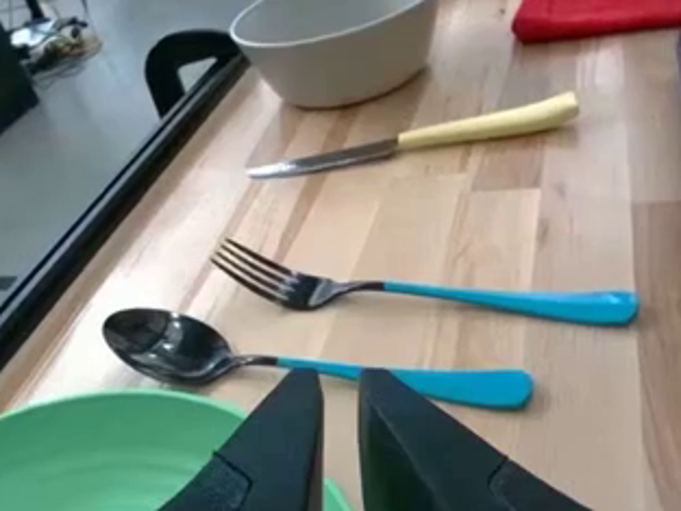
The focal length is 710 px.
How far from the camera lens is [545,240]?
35.2cm

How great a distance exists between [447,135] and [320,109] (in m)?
0.13

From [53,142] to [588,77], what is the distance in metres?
3.01

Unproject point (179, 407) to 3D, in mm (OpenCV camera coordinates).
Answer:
(-61, 57, 259)

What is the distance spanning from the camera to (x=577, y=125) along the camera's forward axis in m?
0.43

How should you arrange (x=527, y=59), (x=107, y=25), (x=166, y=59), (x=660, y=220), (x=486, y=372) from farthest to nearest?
1. (x=107, y=25)
2. (x=166, y=59)
3. (x=527, y=59)
4. (x=660, y=220)
5. (x=486, y=372)

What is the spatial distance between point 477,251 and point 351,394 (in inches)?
4.20

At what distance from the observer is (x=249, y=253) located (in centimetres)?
38.8

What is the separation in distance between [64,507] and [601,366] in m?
0.22

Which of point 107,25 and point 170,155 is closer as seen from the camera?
point 170,155

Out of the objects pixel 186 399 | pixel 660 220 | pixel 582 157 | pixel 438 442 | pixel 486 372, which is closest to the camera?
pixel 438 442

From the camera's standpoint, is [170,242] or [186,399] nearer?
[186,399]

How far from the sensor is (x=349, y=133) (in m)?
0.50

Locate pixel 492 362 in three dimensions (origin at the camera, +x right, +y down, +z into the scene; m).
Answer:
(0.062, 0.044, 0.294)

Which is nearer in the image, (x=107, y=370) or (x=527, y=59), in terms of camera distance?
(x=107, y=370)

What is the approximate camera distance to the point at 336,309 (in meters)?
0.34

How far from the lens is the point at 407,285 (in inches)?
13.37

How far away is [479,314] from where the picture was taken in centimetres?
31.9

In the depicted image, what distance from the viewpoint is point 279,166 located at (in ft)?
1.58

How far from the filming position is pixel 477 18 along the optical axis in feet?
2.05

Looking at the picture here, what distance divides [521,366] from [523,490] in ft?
0.75

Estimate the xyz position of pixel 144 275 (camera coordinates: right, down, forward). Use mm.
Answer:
(-117, 12, 412)

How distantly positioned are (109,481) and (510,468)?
0.23 metres
